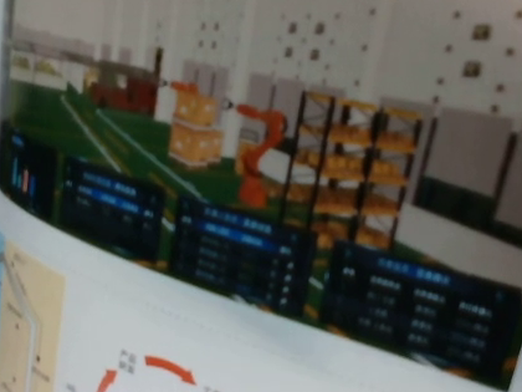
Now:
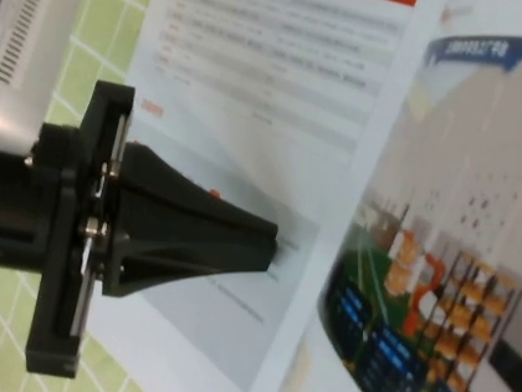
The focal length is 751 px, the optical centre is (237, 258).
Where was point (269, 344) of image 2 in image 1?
out of view
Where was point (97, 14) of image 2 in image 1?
out of view
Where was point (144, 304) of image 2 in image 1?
out of view
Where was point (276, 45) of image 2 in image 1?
out of view
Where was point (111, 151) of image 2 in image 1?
out of view
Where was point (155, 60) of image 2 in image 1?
out of view
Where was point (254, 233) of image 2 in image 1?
out of view
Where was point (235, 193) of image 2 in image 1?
out of view
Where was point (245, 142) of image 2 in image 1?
out of view
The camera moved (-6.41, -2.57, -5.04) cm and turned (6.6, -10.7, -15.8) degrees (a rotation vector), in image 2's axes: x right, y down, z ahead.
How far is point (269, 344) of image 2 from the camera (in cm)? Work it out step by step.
Same point in image 1: out of view, so can't triangulate
Depth ≈ 33.7 cm
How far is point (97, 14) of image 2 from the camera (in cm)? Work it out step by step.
Same point in image 1: out of view, so can't triangulate
Depth ≈ 50.1 cm
